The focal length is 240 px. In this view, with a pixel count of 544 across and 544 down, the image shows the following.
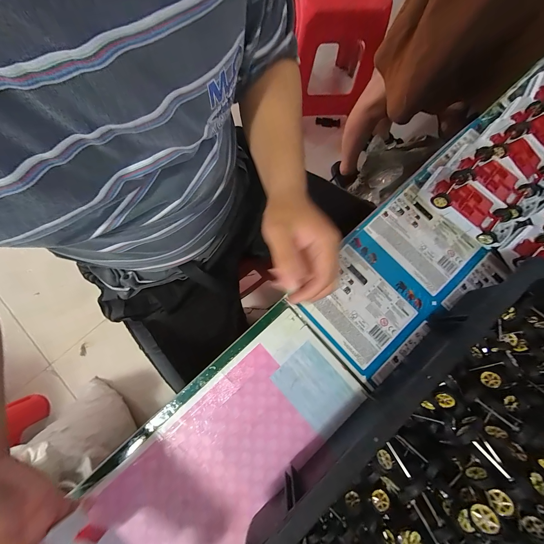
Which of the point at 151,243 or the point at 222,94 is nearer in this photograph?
the point at 222,94

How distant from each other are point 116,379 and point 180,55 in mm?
1117

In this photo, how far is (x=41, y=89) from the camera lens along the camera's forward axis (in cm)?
15.0

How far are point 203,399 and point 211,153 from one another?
1.032 ft

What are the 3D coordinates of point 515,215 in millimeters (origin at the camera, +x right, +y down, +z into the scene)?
(332, -77, 326)

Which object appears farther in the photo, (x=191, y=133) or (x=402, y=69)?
(x=402, y=69)

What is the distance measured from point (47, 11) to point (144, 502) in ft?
1.438

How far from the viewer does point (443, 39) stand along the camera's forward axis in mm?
430

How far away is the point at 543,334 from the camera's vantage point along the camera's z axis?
0.816ft

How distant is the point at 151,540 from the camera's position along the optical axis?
0.271m

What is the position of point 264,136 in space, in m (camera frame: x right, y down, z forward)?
(-0.010, -0.174, 0.309)

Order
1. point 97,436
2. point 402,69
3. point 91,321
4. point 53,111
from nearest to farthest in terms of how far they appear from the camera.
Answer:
1. point 53,111
2. point 402,69
3. point 97,436
4. point 91,321

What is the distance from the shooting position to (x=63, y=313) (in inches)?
41.38

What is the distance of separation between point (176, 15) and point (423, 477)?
0.432 metres

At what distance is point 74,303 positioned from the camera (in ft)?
3.605

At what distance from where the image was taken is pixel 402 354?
1.043ft

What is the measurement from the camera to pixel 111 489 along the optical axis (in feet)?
0.900

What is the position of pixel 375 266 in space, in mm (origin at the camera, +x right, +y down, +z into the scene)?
(146, -7, 338)

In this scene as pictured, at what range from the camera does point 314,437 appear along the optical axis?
0.295 m

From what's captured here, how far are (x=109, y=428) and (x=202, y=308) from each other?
25.78 inches

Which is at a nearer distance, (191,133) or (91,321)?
(191,133)

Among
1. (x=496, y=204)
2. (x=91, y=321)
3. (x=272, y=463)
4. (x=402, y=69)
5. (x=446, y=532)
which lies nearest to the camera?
(x=446, y=532)

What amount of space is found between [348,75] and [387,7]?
48.6cm
